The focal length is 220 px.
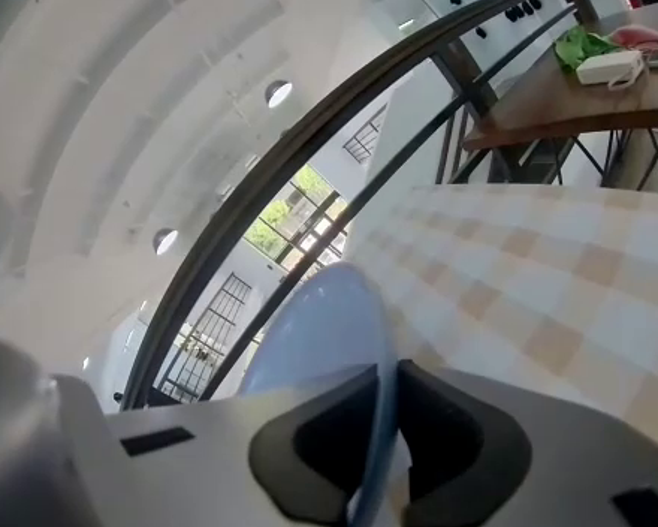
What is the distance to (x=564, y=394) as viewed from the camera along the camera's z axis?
0.235ft

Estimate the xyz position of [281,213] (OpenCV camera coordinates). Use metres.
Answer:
(-1.704, -1.751, 8.108)

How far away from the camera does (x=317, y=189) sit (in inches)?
313.11

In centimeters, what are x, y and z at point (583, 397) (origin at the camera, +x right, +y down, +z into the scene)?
(12.9, 7.8, 6.1)

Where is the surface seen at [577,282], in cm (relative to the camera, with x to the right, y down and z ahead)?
(16.5, 1.6, 9.3)

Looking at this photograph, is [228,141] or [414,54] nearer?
[414,54]

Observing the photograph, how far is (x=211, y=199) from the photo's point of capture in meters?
6.660

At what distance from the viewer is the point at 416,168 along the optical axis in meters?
1.986

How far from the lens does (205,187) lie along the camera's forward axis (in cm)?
635.3

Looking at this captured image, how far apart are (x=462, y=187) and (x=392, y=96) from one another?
2158 mm

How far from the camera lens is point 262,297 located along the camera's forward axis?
8.037 m

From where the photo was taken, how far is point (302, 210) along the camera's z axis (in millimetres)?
8122

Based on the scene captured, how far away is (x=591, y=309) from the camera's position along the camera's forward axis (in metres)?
0.078

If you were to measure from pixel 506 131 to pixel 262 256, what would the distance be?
832.8cm

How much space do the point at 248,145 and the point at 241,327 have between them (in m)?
5.170

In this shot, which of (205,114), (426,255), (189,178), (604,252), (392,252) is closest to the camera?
(604,252)

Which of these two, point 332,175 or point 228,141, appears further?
point 332,175

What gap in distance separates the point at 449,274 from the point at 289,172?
443mm

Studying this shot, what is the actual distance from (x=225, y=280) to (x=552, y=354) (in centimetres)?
814.8

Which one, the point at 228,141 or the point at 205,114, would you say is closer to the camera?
the point at 205,114

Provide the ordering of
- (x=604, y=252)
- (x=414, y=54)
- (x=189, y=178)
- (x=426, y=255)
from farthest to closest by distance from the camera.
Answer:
(x=189, y=178) → (x=414, y=54) → (x=426, y=255) → (x=604, y=252)

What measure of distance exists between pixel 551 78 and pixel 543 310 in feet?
2.021

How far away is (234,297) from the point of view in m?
7.081
